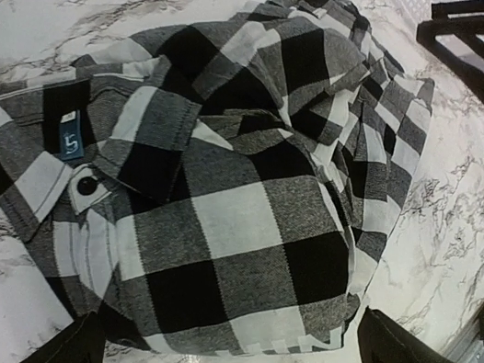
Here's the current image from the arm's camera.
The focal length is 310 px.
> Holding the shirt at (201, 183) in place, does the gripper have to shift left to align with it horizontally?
yep
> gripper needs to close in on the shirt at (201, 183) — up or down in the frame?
up
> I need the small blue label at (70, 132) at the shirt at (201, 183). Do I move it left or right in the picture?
right
